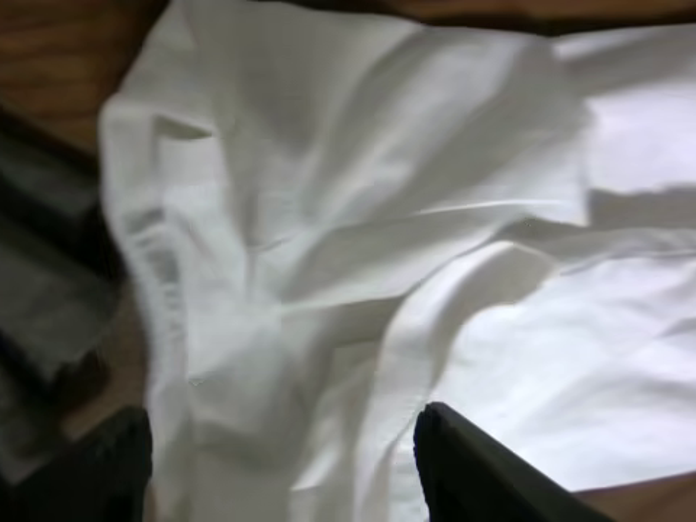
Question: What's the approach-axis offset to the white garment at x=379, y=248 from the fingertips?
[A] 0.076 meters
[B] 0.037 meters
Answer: A

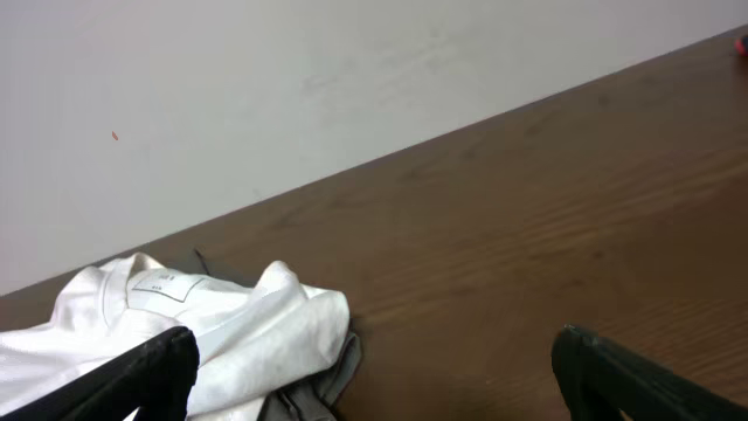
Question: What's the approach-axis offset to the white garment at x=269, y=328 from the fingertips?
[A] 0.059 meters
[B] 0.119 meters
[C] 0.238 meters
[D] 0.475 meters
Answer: B

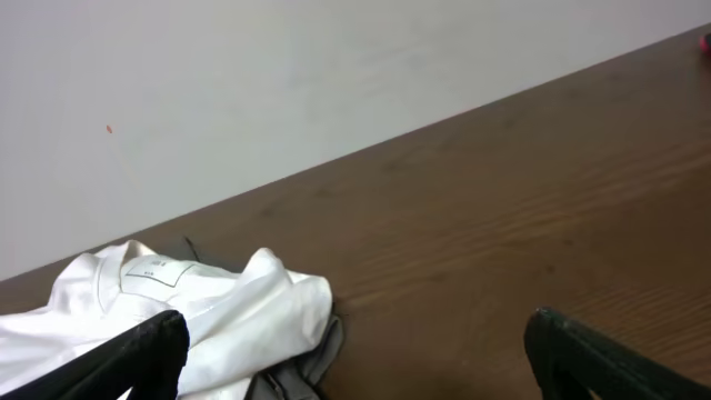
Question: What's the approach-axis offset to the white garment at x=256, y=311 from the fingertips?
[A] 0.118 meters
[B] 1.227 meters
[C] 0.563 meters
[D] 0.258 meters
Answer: A

